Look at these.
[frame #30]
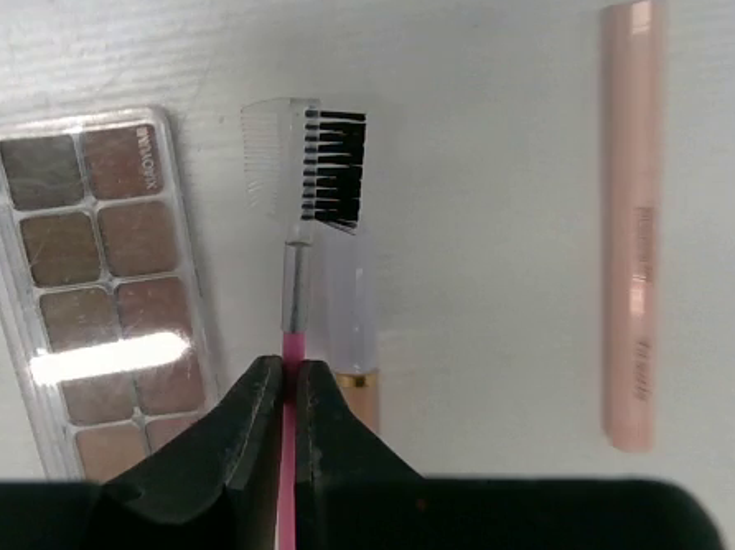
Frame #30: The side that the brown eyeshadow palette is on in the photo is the left.
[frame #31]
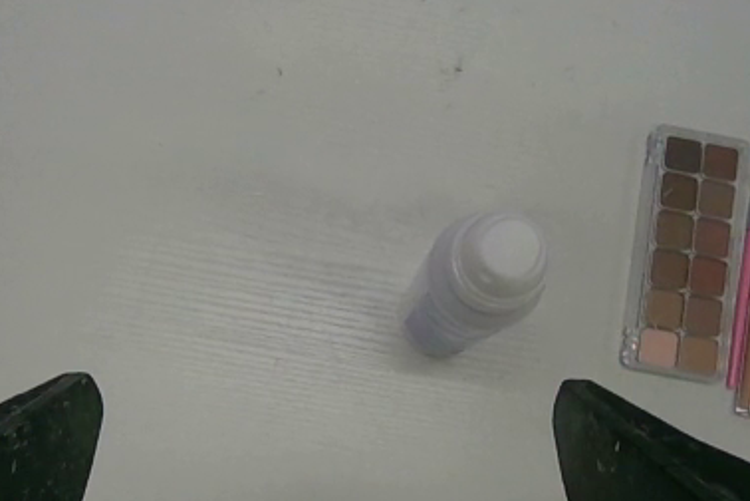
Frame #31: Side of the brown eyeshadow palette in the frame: right.
